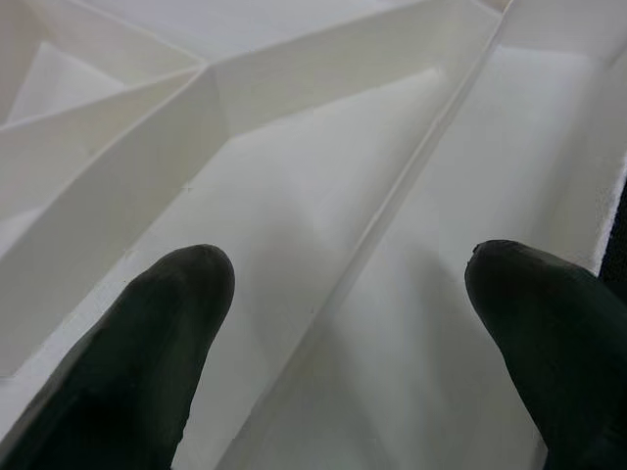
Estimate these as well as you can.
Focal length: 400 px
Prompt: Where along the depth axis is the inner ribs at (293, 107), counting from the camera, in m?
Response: ~0.186 meters

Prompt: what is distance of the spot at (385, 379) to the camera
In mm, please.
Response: ~121 millimeters

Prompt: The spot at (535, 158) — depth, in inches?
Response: ~6.6 inches

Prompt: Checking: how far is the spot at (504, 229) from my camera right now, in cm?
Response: ~14.8 centimeters

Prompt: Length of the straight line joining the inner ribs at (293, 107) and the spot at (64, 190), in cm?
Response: ~10.0 centimeters

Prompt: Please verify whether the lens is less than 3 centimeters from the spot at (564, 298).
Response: no

